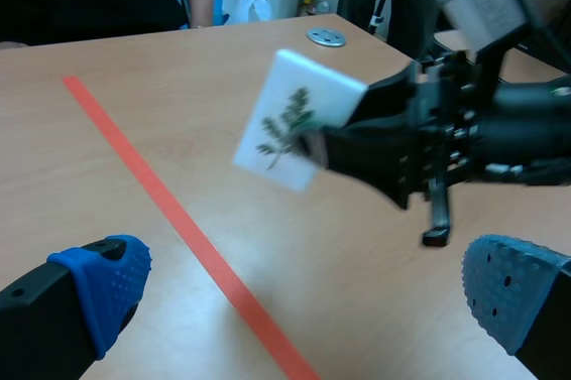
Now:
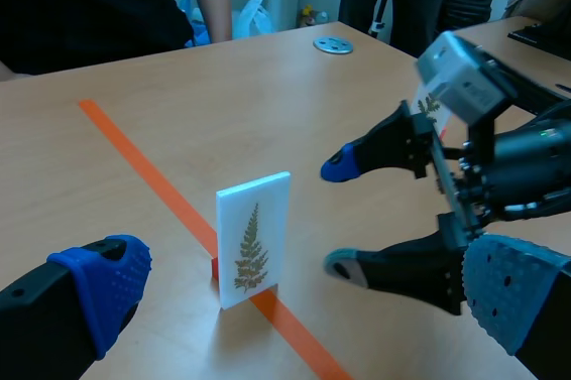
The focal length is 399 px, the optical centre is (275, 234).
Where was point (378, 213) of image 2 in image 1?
[354, 208]
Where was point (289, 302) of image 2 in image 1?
[257, 291]
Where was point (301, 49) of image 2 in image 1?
[293, 39]
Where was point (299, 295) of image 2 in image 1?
[268, 285]
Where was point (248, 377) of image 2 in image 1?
[211, 361]
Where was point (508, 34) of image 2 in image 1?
hidden
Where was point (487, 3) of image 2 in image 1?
hidden
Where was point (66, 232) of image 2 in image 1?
[41, 208]
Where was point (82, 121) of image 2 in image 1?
[65, 97]
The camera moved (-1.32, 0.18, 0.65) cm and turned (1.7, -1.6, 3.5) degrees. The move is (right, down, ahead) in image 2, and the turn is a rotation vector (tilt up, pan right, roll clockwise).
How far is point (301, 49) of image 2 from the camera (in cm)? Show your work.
In image 1: (293, 39)
Lens distortion: small
Corrected for the turn = (293, 39) rotated by (-1.7, 1.6, -3.5) degrees = (292, 52)
Shift in x = 292 - 301 = -9 px, too small to triangulate
Depth by eye ≈ 69.3 cm
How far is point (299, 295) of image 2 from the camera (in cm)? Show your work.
In image 1: (268, 285)
Lens distortion: small
Corrected for the turn = (268, 285) rotated by (-1.7, 1.6, -3.5) degrees = (283, 297)
Shift in x = 283 - 299 = -16 px
Pixels from centre = 283 - 275 = 8 px
Depth = (focal length × move right - pixels from centre × move ahead) / shift = (399 × (-1.32) - 8 × 0.65) / (-16) = (-526.68 - 5.2) / (-16) = -531.88 / (-16) = 33.2 cm
